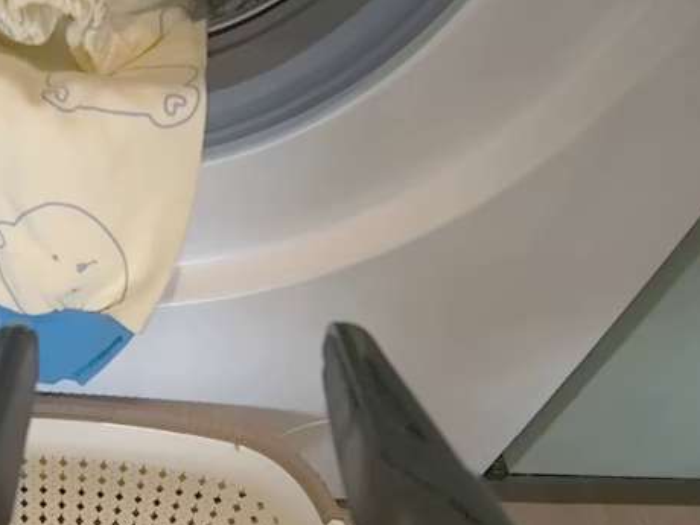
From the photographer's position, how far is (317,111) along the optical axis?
0.327 metres

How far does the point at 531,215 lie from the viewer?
36.4 cm

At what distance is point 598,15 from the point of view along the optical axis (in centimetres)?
31.3

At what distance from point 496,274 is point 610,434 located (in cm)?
20.4

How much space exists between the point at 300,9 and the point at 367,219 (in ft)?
0.341

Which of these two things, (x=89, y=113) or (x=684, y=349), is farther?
(x=684, y=349)

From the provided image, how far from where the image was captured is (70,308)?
326 millimetres

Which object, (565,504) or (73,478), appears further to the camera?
(565,504)

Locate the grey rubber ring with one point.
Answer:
(369, 72)

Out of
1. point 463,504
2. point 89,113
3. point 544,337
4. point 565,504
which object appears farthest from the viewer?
point 565,504

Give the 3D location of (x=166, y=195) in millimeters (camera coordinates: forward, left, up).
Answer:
(318, 81, 29)

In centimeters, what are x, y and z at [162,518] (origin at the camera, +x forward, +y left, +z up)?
(48.7, 12.6, -17.4)

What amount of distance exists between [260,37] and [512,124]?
11.7 cm

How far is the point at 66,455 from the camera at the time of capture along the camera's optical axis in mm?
437

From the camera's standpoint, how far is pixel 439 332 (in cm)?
42.3

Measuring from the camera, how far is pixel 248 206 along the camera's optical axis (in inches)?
14.09

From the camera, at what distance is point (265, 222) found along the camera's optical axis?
1.199ft

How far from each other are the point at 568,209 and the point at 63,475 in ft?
1.097
